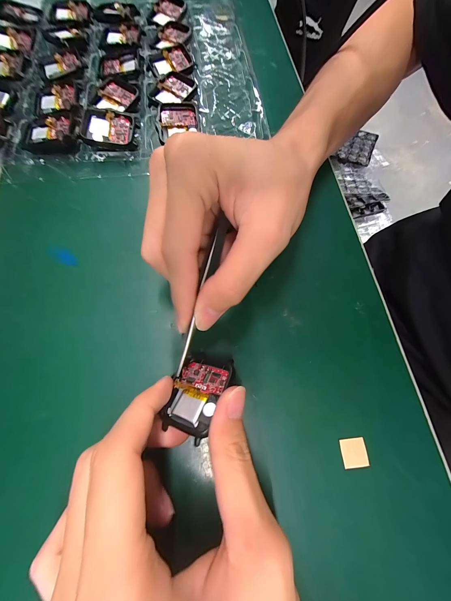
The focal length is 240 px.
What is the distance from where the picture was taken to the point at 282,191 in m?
0.13

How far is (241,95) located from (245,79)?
0.059 ft

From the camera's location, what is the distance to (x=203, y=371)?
147mm

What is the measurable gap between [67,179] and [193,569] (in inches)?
10.52

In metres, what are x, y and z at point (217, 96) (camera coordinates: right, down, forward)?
(-0.008, -0.211, 0.243)

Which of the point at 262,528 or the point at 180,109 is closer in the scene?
the point at 262,528

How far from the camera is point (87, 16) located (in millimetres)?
272

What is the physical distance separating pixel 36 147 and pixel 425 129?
1714mm

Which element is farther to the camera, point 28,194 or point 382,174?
point 382,174

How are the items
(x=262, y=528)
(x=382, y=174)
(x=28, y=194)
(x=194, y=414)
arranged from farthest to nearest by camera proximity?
1. (x=382, y=174)
2. (x=28, y=194)
3. (x=194, y=414)
4. (x=262, y=528)

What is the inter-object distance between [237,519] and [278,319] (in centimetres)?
11.2

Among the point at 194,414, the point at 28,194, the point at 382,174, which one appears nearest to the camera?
the point at 194,414

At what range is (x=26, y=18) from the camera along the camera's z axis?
0.873 ft

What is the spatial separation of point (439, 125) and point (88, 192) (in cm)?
176.9

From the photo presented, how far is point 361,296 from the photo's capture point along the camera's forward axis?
17.8 cm

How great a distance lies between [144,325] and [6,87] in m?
0.27

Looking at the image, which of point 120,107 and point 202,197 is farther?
point 120,107

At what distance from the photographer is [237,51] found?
26.3cm

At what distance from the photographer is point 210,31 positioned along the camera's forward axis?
11.22 inches

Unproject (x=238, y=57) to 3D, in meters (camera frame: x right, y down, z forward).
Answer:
(0.014, -0.273, 0.265)

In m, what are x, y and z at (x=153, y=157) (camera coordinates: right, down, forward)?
(-0.040, -0.079, 0.131)

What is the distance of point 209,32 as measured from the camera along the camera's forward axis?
284 mm

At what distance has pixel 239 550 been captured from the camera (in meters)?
0.09
